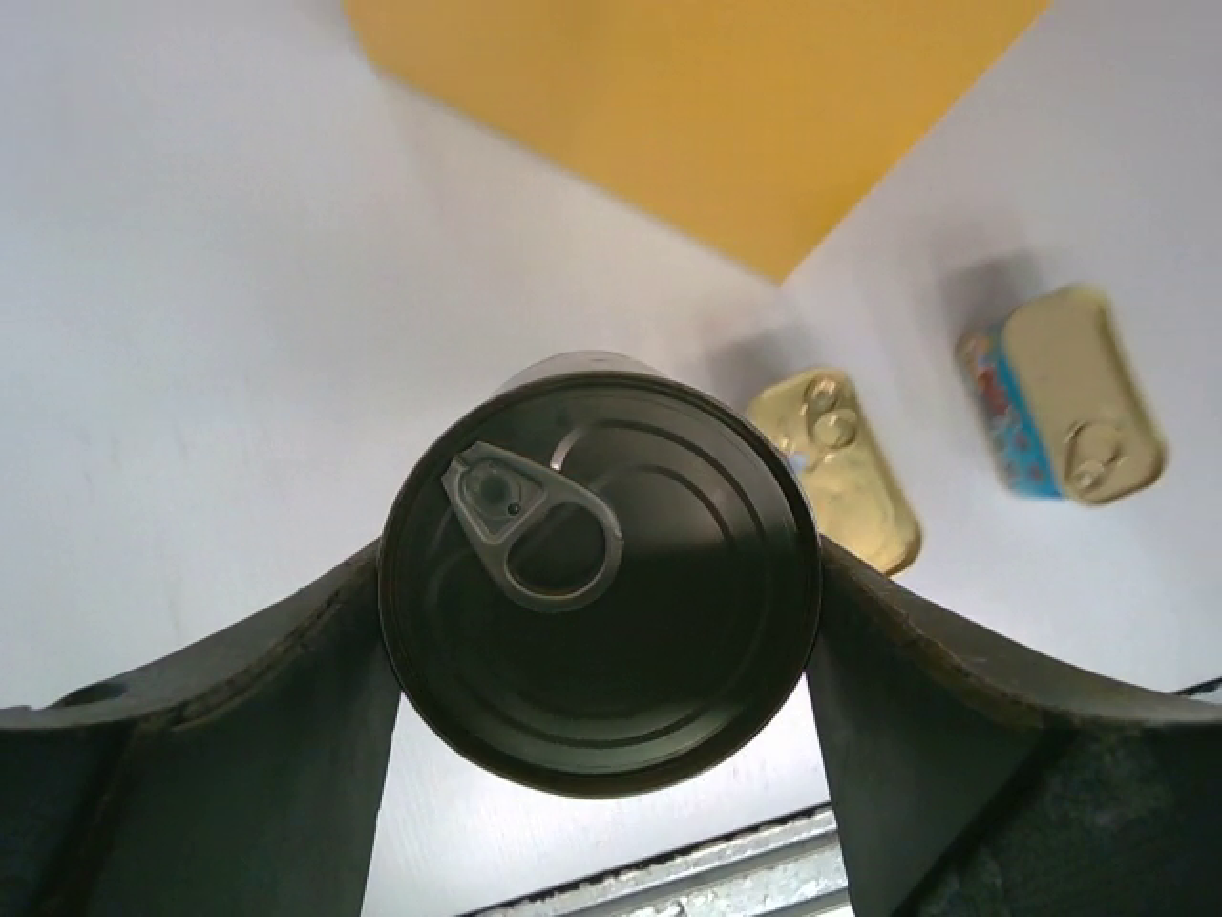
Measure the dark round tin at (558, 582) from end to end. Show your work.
Real span ≈ 7.3 cm
Edge pixels: (380, 582), (820, 582)
Span in pixels = 820 - 380 = 440 px
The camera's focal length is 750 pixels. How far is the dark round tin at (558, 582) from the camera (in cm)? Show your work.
Depth = focal length × real span / span in pixels = 750 × 7.3 / 440 = 12.4 cm
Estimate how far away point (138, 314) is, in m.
0.370
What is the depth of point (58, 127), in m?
0.373
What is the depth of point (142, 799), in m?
0.063
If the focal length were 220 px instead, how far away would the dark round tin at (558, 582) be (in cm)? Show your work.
Depth = focal length × real span / span in pixels = 220 × 7.3 / 440 = 3.6 cm
